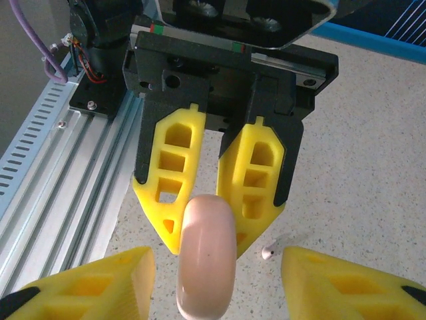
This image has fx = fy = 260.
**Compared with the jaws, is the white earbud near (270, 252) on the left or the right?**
Right

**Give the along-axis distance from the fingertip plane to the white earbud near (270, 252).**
0.188 m

